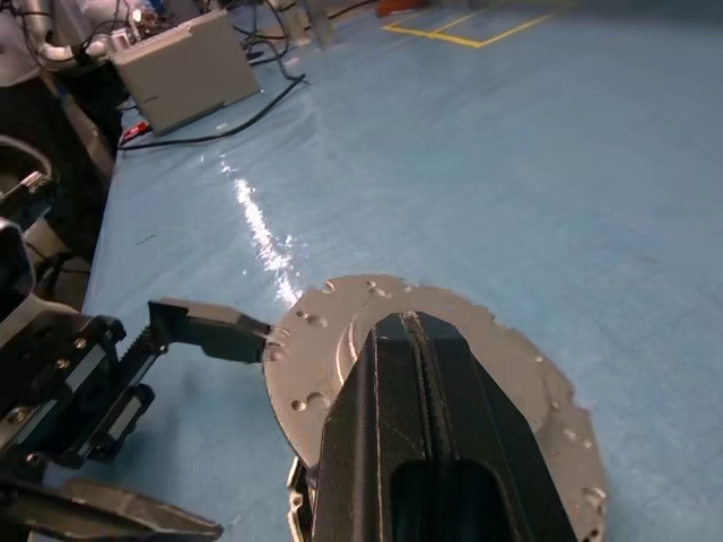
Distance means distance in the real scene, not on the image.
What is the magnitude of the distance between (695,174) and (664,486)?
0.19m

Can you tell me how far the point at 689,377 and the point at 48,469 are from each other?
0.770 ft

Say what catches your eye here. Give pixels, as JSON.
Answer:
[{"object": "grey box", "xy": [186, 68]}]

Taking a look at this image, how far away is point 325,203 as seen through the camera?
341 mm

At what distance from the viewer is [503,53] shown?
0.47 metres

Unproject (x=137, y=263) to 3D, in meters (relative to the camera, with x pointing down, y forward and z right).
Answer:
(-0.007, 0.356, -0.176)

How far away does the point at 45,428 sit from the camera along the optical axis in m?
0.15

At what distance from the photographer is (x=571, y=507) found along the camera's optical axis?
91mm

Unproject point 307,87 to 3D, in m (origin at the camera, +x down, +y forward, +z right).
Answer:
(-0.238, 0.572, -0.063)

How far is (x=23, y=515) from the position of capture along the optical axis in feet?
0.47

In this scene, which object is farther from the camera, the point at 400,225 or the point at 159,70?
the point at 159,70

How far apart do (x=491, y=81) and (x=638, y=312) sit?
0.30m

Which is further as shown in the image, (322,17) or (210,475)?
(322,17)

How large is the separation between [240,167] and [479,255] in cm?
28.3

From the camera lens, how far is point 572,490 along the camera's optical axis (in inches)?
3.70

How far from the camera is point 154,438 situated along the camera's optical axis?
219 millimetres

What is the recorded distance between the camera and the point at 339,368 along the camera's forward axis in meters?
0.11
